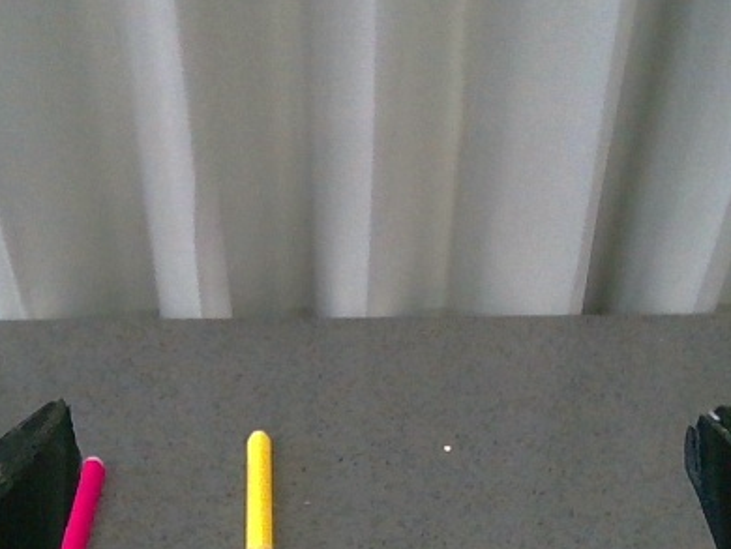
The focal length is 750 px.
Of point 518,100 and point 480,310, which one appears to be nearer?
point 518,100

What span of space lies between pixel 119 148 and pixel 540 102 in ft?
1.144

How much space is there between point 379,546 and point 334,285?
264mm

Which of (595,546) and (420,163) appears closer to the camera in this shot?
(595,546)

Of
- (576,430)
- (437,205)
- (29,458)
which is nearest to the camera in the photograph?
(29,458)

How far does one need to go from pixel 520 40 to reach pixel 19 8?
37.1cm

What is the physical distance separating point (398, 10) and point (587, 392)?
0.313m

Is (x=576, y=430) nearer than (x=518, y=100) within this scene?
Yes

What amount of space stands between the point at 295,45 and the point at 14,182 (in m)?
0.250

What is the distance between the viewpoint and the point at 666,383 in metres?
0.584

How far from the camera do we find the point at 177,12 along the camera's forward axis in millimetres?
499

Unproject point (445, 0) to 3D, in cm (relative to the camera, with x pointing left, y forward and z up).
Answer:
(-6.0, 56.3, 20.6)

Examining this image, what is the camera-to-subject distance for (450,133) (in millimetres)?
631

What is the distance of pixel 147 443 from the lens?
19.96 inches

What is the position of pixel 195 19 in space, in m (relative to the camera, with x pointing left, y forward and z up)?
(0.120, 0.519, 0.181)

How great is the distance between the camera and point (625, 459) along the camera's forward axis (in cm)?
50.9

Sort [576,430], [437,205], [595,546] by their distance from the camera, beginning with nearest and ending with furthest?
[595,546], [576,430], [437,205]

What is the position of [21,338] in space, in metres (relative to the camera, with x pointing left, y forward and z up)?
(0.290, 0.611, -0.054)

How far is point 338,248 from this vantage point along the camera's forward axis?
0.631 m

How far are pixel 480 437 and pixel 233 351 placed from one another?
210 millimetres

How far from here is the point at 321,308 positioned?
2.229 ft

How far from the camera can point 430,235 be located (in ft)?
2.199

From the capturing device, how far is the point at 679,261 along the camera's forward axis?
0.653 meters
